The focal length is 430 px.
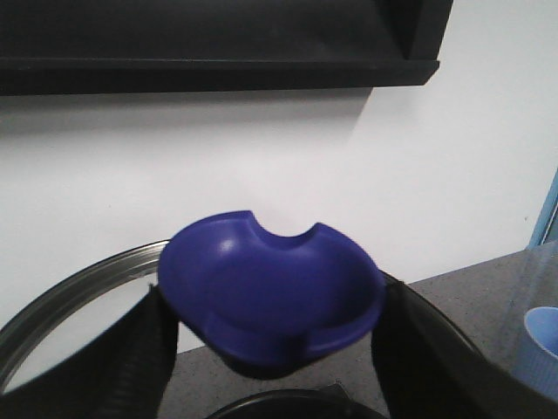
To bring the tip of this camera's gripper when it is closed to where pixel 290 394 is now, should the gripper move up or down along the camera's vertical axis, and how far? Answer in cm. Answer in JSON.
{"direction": "down", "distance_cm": 9.0}

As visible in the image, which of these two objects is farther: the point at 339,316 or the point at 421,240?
the point at 421,240

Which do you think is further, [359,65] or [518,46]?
[518,46]

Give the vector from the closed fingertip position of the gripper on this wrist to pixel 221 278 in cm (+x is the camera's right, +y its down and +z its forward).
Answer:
(-1.6, -0.9, 0.3)

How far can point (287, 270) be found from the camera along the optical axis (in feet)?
0.413

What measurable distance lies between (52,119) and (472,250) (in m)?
0.590

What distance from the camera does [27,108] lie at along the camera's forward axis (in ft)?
1.002

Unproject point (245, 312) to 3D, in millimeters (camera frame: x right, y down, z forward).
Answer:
(-9, 31, 113)

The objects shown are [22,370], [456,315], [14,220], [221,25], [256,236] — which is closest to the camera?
[256,236]

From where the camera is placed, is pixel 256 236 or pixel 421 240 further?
pixel 421 240

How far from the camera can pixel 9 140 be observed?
0.308 meters

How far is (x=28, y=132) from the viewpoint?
1.021ft

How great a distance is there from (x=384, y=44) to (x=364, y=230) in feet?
0.776

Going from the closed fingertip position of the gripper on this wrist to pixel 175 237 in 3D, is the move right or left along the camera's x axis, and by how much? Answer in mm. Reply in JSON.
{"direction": "left", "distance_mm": 28}

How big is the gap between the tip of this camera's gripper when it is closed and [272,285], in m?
0.008

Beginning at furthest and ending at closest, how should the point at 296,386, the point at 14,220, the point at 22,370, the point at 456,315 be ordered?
the point at 456,315
the point at 296,386
the point at 22,370
the point at 14,220

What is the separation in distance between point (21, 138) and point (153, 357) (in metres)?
0.280

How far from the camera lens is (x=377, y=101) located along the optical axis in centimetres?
44.9

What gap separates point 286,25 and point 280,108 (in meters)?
0.092

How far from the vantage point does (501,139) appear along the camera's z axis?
0.561 m

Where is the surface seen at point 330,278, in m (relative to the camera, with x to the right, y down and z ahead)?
(0.014, 0.025, 0.123)

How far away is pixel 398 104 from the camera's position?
46.3 cm

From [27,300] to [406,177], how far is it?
410mm

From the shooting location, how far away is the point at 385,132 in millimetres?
473

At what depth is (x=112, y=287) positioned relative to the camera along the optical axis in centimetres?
17.0

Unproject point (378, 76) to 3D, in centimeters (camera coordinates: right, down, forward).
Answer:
(8.3, -9.6, 35.9)

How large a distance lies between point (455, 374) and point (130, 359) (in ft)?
0.189
